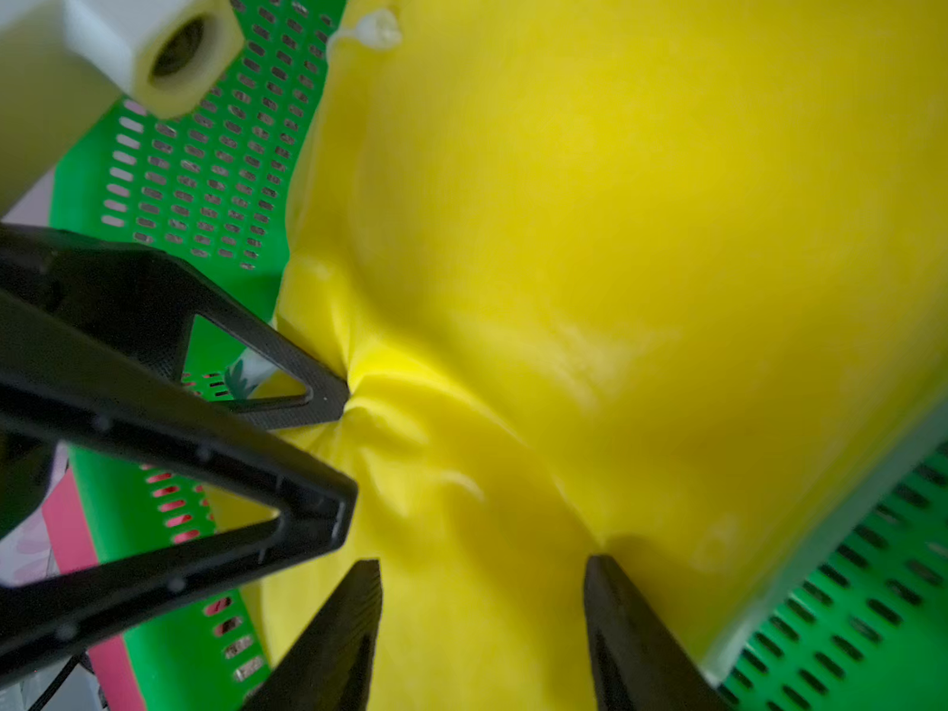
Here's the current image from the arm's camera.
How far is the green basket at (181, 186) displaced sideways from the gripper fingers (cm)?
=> Left 14.8 centimeters
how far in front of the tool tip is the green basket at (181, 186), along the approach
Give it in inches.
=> 5.9 inches
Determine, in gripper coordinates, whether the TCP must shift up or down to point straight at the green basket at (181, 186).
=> Up
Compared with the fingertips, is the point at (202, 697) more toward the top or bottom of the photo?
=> Bottom
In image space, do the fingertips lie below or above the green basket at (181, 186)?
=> Below
